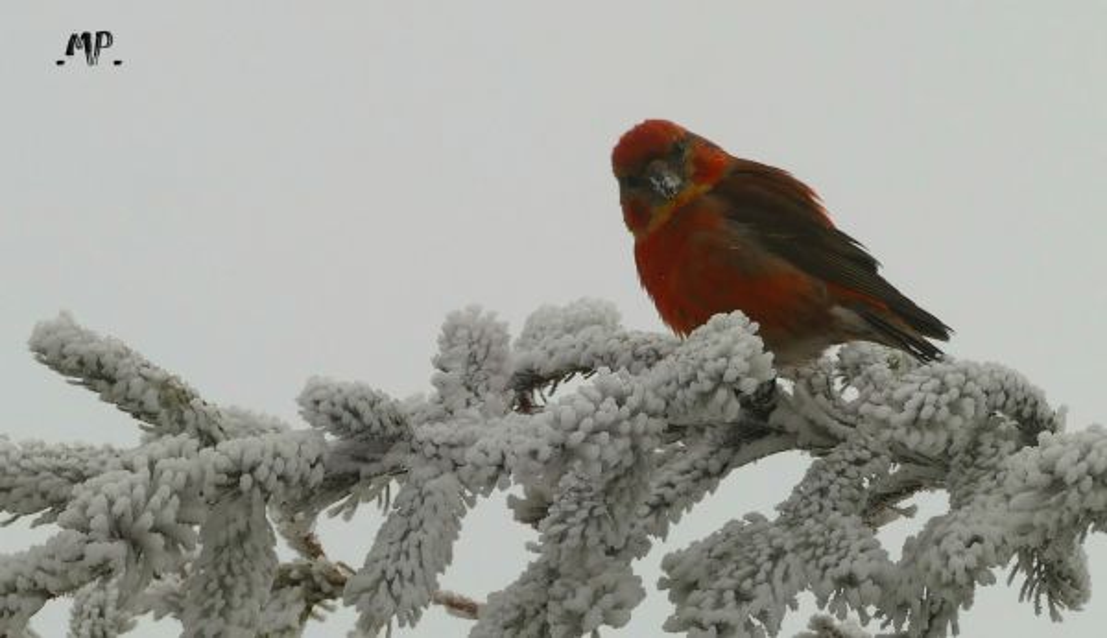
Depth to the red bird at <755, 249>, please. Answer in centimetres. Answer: 71 centimetres
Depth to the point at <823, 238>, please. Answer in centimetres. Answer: 75 centimetres
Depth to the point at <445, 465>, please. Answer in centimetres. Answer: 46 centimetres
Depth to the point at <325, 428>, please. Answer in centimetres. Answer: 46 centimetres
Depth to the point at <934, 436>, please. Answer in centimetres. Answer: 45 centimetres
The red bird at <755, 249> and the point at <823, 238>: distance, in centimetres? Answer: 5 centimetres
